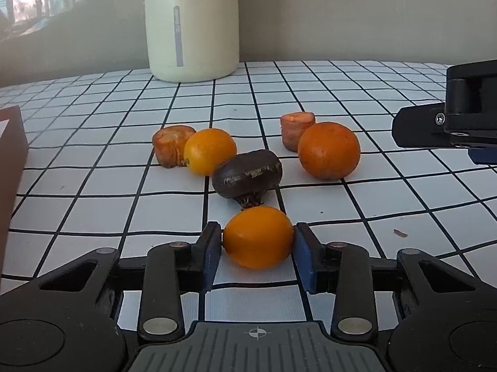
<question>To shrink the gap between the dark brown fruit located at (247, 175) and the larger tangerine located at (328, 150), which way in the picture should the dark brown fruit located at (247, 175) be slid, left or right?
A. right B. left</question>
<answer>A</answer>
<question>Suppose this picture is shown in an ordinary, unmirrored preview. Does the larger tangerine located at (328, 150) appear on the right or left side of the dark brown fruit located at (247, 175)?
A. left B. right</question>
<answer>B</answer>
